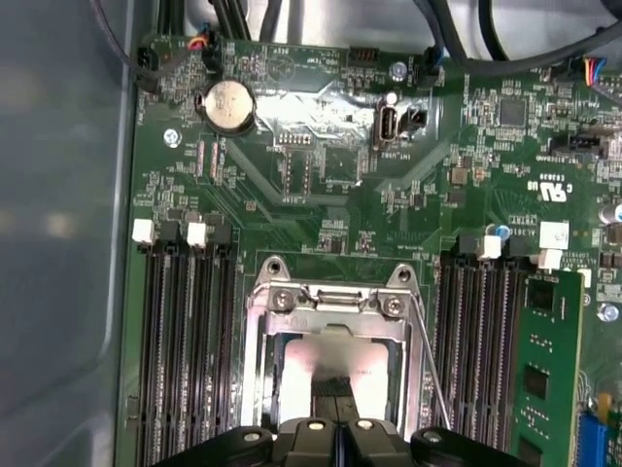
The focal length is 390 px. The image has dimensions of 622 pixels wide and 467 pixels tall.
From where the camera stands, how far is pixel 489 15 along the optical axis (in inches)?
6.72

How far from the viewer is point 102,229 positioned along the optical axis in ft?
0.48

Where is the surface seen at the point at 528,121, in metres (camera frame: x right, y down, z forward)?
(0.097, -0.051, 0.168)

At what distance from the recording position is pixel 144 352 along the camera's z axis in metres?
0.16

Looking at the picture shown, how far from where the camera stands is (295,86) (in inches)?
6.49

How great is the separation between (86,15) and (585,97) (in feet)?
0.66

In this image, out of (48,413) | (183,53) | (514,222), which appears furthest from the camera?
(514,222)

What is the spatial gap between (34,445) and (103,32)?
13.3cm

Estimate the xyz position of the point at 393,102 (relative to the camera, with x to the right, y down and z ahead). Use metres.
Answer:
(0.034, -0.054, 0.154)

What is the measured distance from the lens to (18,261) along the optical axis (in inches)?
4.07

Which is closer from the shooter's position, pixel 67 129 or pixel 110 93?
pixel 67 129

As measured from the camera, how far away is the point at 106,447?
0.16 m

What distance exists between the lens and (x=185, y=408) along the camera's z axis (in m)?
0.16

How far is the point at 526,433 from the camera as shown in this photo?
153mm

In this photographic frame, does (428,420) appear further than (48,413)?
Yes

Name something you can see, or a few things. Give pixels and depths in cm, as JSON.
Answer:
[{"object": "cpu cover", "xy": [330, 300], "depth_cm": 15.9}, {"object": "green card", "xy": [545, 379], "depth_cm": 14.6}]

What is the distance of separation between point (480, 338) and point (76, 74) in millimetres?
181

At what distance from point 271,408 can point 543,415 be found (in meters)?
0.11
